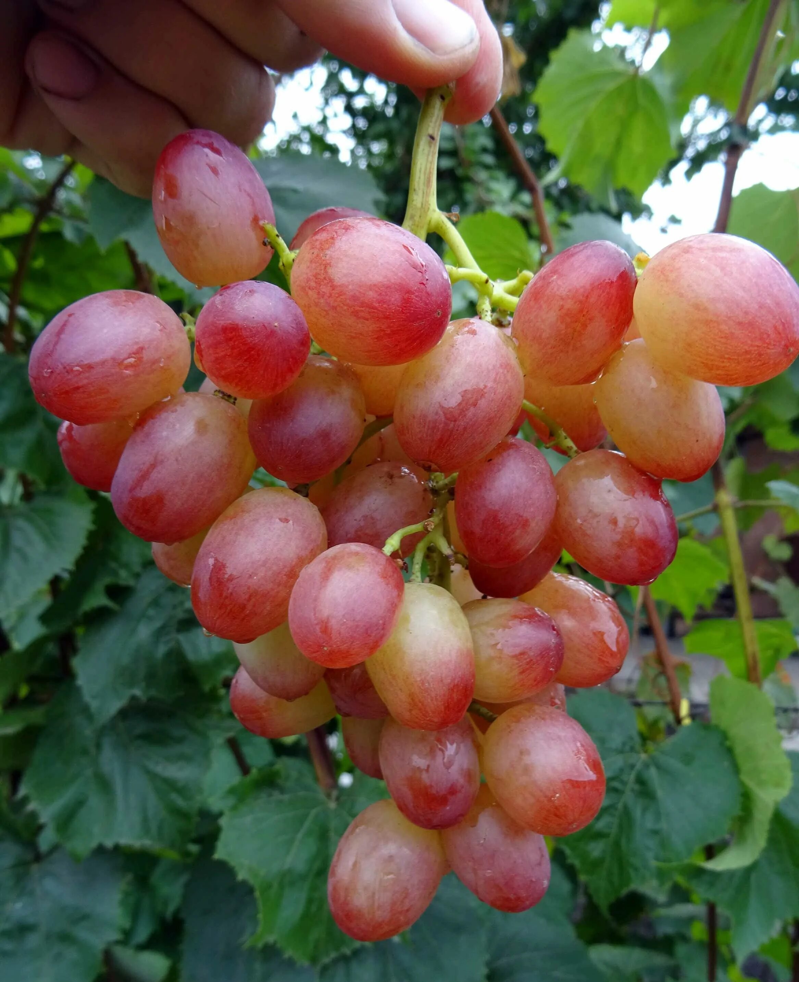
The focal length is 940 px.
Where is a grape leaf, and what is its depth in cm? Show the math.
Position in the image: (649, 797)
Edge pixels: (606, 907), (680, 727)
Span in the image = sqrt((680 - 606)**2 + (907 - 727)**2) = 195 px
Real span ~ 6.0 cm
Depth = focal length * real span / span in the image = 940 * 6.0 / 195 = 28.9 cm
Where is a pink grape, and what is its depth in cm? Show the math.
Position in the image: (108, 357)
Edge pixels: (32, 384), (185, 331)
Span in the image = sqrt((185 - 32)**2 + (384 - 331)**2) = 162 px
Real span ~ 3.0 cm
Depth = focal length * real span / span in the image = 940 * 3.0 / 162 = 17.4 cm
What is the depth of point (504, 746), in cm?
18.0
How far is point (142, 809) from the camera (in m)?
0.321
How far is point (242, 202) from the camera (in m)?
0.186
